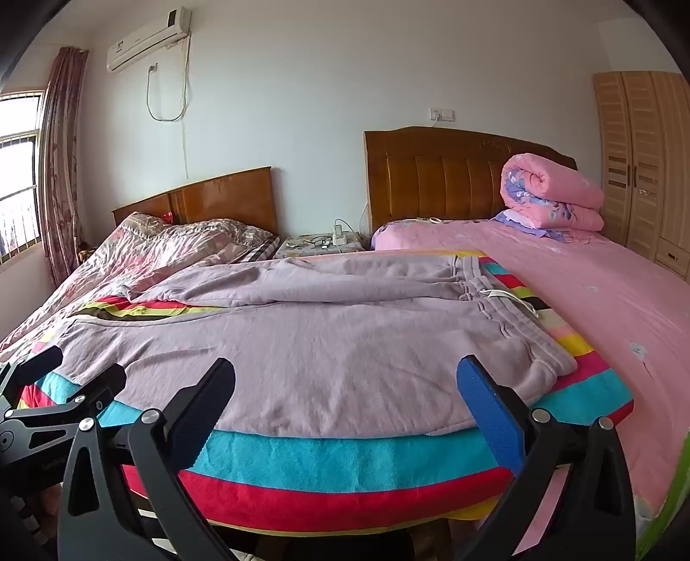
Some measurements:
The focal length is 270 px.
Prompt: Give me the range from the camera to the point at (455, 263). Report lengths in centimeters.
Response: 50.0 cm

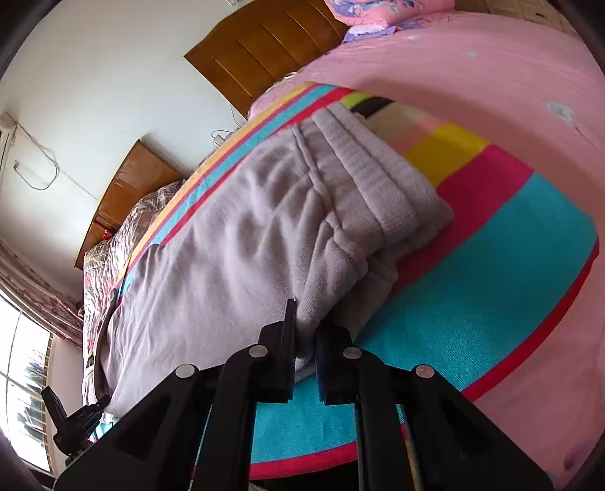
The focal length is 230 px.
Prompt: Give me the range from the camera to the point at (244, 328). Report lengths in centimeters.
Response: 13.7 cm

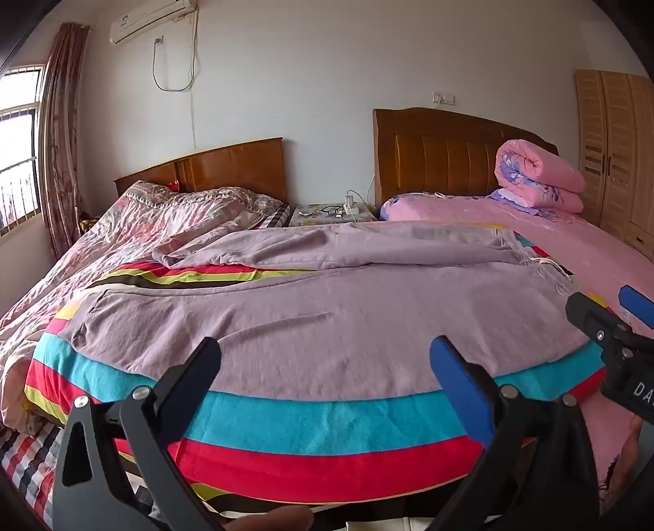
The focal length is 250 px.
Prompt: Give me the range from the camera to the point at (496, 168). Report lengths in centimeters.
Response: 139.1 cm

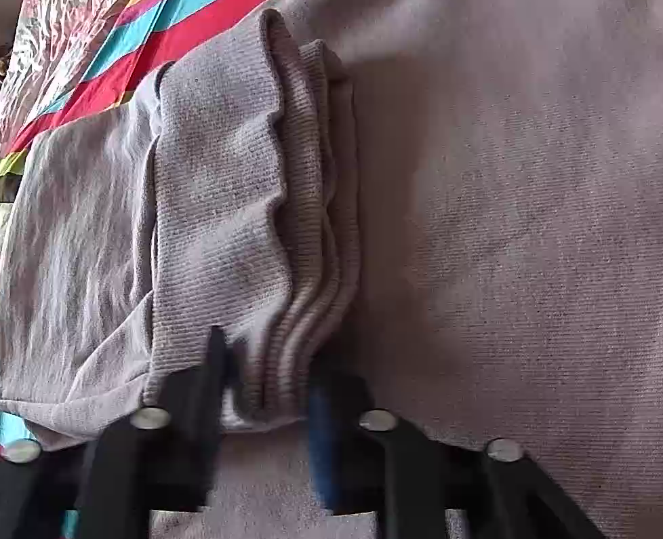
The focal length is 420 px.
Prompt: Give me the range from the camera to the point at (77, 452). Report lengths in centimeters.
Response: 7.0 cm

